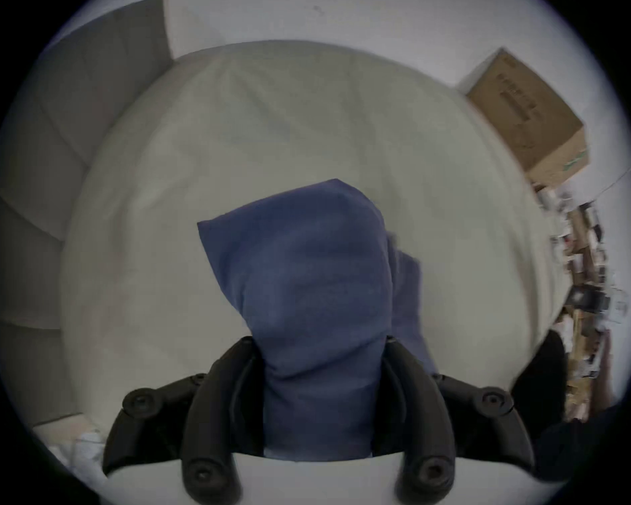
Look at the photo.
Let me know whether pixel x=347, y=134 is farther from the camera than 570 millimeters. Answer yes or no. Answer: No
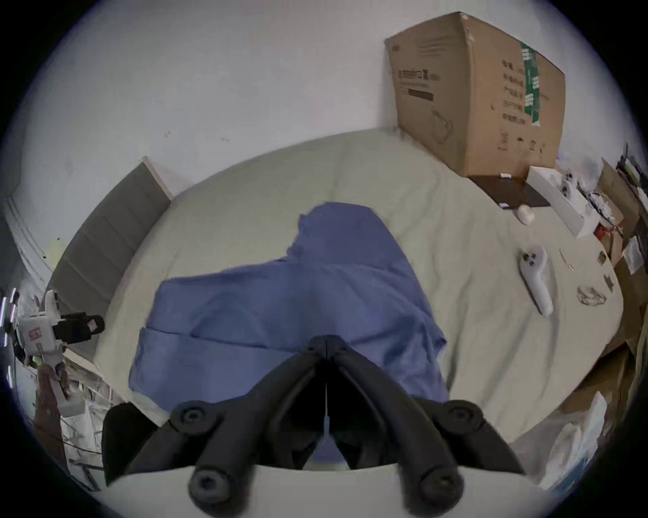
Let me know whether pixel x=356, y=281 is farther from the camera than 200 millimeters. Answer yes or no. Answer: Yes
